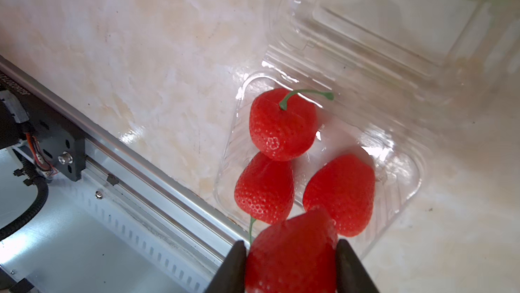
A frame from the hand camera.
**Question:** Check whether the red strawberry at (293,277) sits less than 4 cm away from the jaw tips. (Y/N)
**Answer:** Y

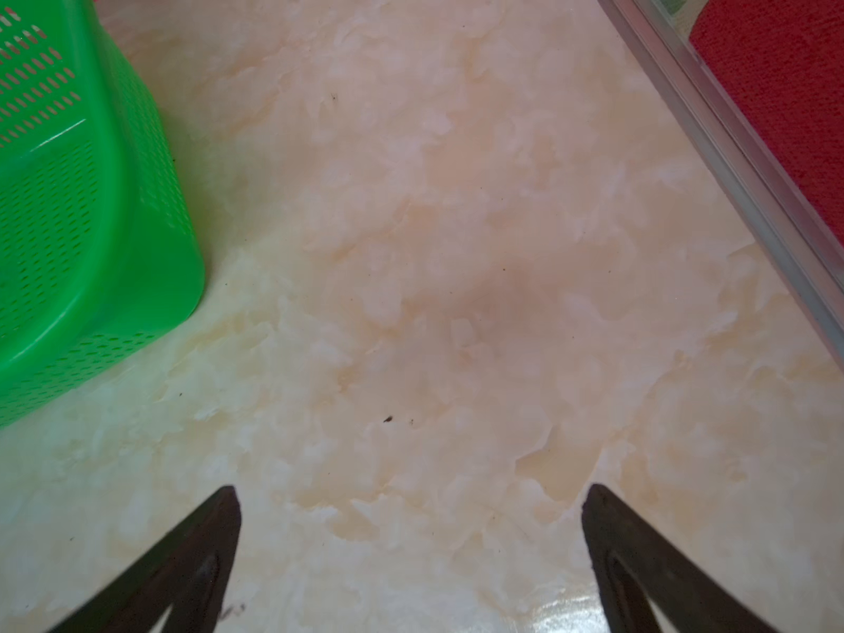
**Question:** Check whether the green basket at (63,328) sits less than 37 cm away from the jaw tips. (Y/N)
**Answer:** Y

